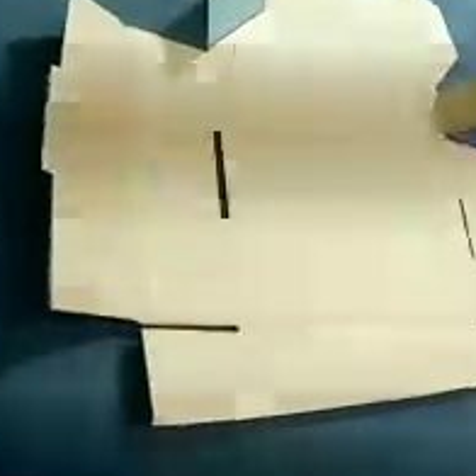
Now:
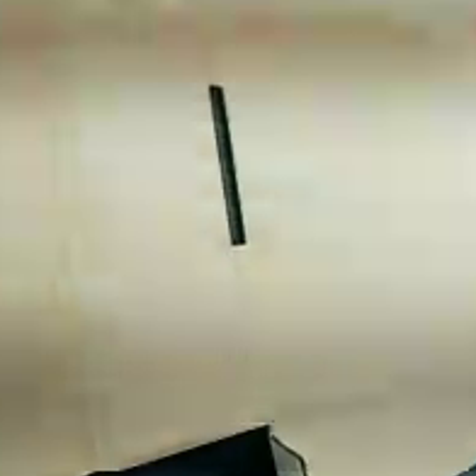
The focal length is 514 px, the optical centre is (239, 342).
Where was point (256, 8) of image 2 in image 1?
[250, 91]
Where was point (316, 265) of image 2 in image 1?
[281, 246]
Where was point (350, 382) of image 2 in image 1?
[302, 322]
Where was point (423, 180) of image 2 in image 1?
[358, 205]
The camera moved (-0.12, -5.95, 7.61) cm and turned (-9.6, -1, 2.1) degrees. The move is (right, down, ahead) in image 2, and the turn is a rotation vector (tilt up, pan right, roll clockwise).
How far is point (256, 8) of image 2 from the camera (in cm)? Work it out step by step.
Match in image 1: (250, 91)
Lens distortion: too large to triangulate
Estimated depth ≈ 13.0 cm
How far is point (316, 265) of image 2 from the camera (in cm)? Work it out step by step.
Match in image 1: (281, 246)
Lens distortion: small
Corrected for the turn = (281, 246) rotated by (9.6, 1, -2.1) degrees = (287, 151)
Shift in y = 151 - 265 = -114 px
Pixels from centre = 151 - 342 = -191 px
Depth = (focal length * move down - pixels from centre * move ahead) / shift = (514 * (-5.95) - (-191) * 7.61) / (-114) = (-3058.3 - (-1453.51)) / (-114) = -1604.79 / (-114) = 14.1 cm
